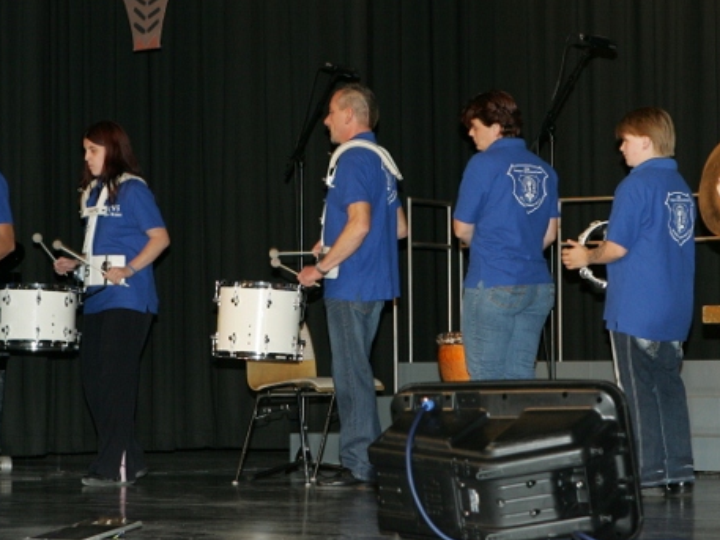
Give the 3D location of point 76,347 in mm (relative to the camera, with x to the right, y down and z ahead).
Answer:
(-1330, 361, 6692)

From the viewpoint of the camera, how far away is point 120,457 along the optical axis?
6533 millimetres

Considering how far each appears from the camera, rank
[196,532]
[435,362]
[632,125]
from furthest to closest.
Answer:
1. [435,362]
2. [632,125]
3. [196,532]

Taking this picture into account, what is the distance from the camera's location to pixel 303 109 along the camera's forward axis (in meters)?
8.88

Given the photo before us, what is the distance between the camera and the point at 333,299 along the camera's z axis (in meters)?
6.14

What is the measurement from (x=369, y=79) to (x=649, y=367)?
3.85 m

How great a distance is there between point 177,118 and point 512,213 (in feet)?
12.8

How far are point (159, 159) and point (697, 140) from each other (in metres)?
3.39

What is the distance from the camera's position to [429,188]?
9142 millimetres

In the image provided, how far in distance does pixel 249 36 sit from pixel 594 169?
236 cm

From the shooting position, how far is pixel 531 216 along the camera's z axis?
5772mm

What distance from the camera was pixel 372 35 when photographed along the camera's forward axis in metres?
9.03

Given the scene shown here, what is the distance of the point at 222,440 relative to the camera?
8893 millimetres

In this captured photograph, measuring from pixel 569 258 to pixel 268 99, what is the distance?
13.0 feet

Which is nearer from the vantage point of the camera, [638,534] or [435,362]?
[638,534]

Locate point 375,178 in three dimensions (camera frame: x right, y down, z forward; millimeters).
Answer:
(69, -398, 6117)

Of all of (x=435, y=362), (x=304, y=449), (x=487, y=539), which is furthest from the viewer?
(x=435, y=362)

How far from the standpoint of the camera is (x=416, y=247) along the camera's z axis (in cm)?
888

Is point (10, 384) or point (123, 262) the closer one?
point (123, 262)

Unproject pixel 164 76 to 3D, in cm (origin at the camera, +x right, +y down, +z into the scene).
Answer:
(-126, -125, 909)

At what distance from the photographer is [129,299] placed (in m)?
6.42

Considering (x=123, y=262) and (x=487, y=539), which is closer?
(x=487, y=539)

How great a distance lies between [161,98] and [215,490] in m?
3.50
